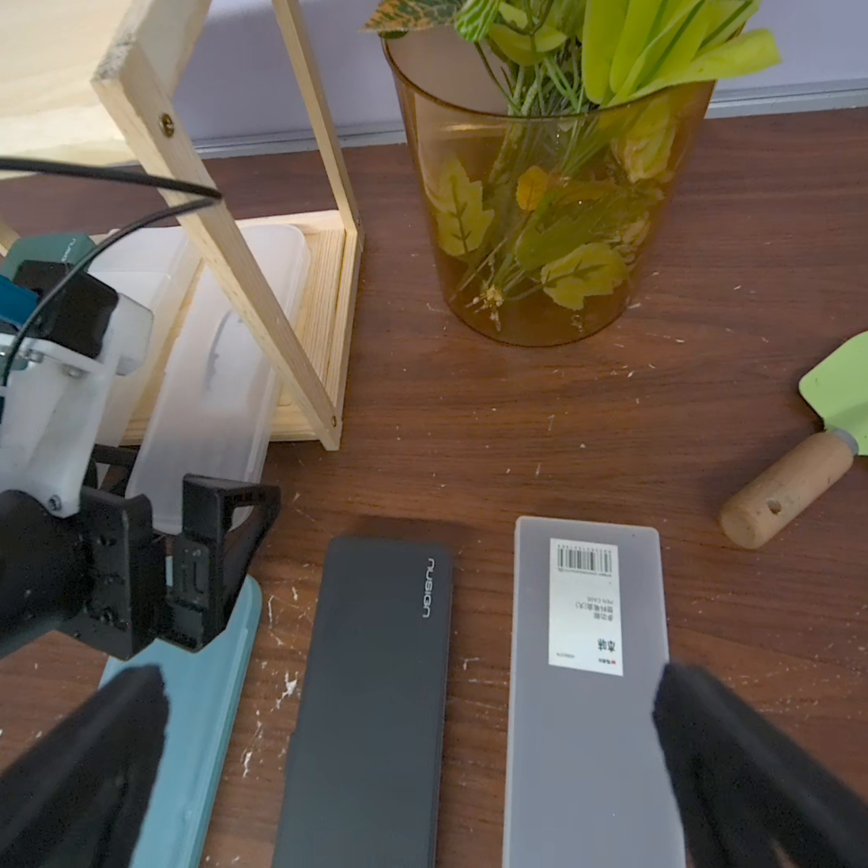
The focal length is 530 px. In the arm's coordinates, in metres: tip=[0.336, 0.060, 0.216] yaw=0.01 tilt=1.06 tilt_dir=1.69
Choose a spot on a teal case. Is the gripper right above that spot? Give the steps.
Teal case: at (204, 678)
Going straight down, the gripper lands at: (462, 747)
Gap right in the picture ~ -0.134 m
Gap up in the picture ~ 0.027 m
Picture right, in the arm's axes = (cos(yaw), sin(yaw)) = (cos(0.01), sin(0.01)) = (1.000, 0.010)
Picture up, in the arm's axes = (-sin(yaw), cos(yaw)) = (-0.010, 1.000)
Move = gap right * picture right + gap up * picture up = -0.134 * (1.000, 0.010) + 0.027 * (-0.010, 1.000) = (-0.134, 0.026) m
New position = tip + move = (0.336, 0.060) + (-0.134, 0.026) = (0.202, 0.086) m
Length of the move = sqrt((-0.134)**2 + 0.026**2) = 0.136 m
Lined up (within 0.02 m)? 0.136 >= 0.02, so no
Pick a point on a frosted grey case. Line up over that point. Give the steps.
Frosted grey case: at (589, 783)
Going straight down, the gripper lands at: (462, 747)
Gap right in the picture ~ 0.054 m
Gap up in the picture ~ -0.013 m
Picture right, in the arm's axes = (cos(yaw), sin(yaw)) = (cos(0.01), sin(0.01)) = (1.000, 0.010)
Picture up, in the arm's axes = (-sin(yaw), cos(yaw)) = (-0.010, 1.000)
Move = gap right * picture right + gap up * picture up = 0.054 * (1.000, 0.010) + (-0.013) * (-0.010, 1.000) = (0.054, -0.012) m
New position = tip + move = (0.336, 0.060) + (0.054, -0.012) = (0.390, 0.048) m
Length of the move = sqrt(0.054**2 + (-0.012)**2) = 0.055 m
Lined up to begin with (within 0.02 m)? 0.055 >= 0.02, so no
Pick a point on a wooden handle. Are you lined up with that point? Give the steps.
Wooden handle: at (768, 503)
Going straight down, the gripper lands at: (462, 747)
Gap right in the picture ~ 0.157 m
Gap up in the picture ~ 0.094 m
Picture right, in the arm's axes = (cos(yaw), sin(yaw)) = (cos(0.01), sin(0.01)) = (1.000, 0.010)
Picture up, in the arm's axes = (-sin(yaw), cos(yaw)) = (-0.010, 1.000)
Move = gap right * picture right + gap up * picture up = 0.157 * (1.000, 0.010) + 0.094 * (-0.010, 1.000) = (0.156, 0.096) m
New position = tip + move = (0.336, 0.060) + (0.156, 0.096) = (0.492, 0.156) m
Length of the move = sqrt(0.156**2 + 0.096**2) = 0.183 m
Lined up (within 0.02 m)? 0.183 >= 0.02, so no
